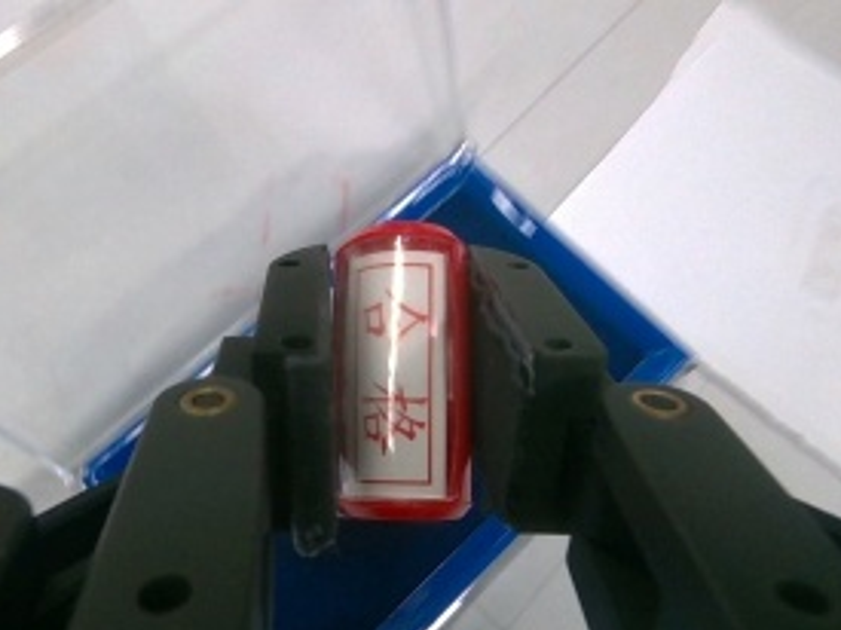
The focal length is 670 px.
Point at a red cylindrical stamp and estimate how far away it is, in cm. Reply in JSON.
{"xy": [402, 261], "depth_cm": 10.7}
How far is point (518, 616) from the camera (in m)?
0.166
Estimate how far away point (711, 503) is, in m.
0.063
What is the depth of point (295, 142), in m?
0.203
